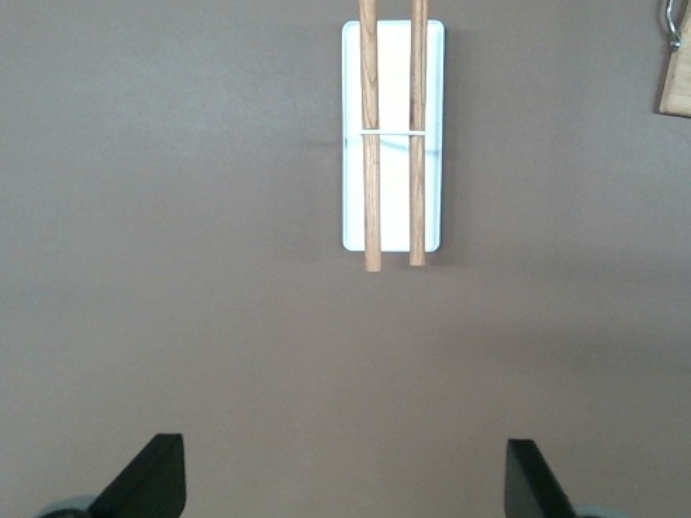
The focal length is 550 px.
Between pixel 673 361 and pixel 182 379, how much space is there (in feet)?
1.86

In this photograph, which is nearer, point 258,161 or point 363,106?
point 363,106

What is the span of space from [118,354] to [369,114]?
1.383 feet

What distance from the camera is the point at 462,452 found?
63.4cm

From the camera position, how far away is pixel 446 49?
56.5cm

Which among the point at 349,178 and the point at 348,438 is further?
the point at 348,438

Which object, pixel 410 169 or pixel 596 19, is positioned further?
pixel 596 19

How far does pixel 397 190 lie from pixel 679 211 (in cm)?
30.8

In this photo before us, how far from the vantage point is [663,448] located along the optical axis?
60.7 centimetres

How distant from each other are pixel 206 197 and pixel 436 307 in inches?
11.23

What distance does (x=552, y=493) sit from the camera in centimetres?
11.8

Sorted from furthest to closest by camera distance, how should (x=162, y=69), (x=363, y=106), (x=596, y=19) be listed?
(x=162, y=69) → (x=596, y=19) → (x=363, y=106)

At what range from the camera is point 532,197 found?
1.900ft

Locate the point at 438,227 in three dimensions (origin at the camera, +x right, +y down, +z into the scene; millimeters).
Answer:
(101, -34, 589)

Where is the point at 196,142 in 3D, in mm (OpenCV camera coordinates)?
(-163, -127, 608)

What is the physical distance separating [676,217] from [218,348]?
53.2 cm

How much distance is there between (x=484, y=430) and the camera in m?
0.63

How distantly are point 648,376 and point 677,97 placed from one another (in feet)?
1.00

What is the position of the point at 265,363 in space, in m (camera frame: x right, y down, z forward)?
(-0.093, 0.122, 0.642)

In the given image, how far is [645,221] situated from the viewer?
0.57m

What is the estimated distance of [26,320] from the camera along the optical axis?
66.4 cm

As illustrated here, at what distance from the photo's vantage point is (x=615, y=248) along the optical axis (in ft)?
1.90

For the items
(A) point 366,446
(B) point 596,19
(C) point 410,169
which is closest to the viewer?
(C) point 410,169
